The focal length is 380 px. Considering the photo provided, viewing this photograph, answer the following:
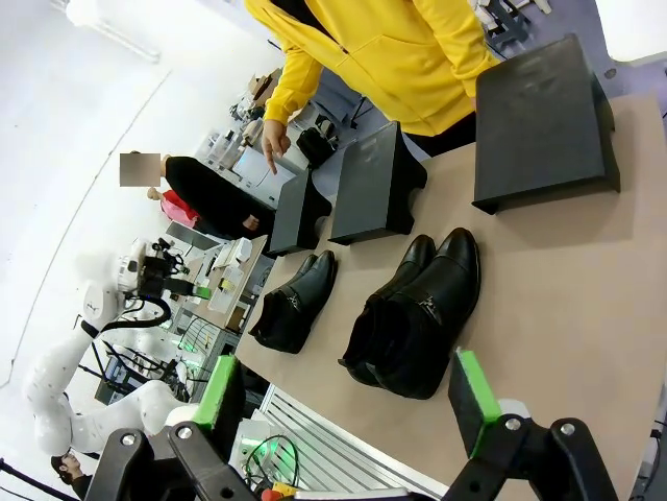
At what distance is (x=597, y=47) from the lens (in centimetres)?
146.9

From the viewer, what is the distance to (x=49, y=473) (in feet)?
10.364

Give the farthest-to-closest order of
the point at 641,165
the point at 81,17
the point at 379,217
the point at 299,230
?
the point at 81,17 > the point at 299,230 > the point at 379,217 > the point at 641,165

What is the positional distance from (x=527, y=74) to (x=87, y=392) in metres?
5.007

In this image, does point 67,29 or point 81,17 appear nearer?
point 81,17

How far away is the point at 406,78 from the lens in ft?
2.596

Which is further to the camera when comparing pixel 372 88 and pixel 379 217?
pixel 372 88

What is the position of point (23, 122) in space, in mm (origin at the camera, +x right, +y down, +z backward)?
(-4078, -1768, -3494)

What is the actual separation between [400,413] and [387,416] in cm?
2.9

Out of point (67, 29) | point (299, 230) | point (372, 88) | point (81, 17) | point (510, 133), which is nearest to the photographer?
point (510, 133)

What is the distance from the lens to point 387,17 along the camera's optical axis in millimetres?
671

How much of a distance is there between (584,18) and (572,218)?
219.6 cm

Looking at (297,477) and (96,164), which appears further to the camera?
(96,164)

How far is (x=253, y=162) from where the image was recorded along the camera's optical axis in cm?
449.6

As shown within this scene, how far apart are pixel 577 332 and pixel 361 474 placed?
0.544 meters

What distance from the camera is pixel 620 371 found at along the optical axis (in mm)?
302

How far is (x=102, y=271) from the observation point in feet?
2.432

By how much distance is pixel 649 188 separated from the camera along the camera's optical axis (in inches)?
13.65

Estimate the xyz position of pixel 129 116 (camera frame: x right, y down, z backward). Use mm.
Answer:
(-2802, -1931, -4390)

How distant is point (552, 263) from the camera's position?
44.0 centimetres

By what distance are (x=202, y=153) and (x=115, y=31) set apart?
2278 mm

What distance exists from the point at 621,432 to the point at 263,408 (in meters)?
1.097

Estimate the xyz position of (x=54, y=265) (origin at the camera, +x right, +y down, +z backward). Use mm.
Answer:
(-3518, 99, -3829)
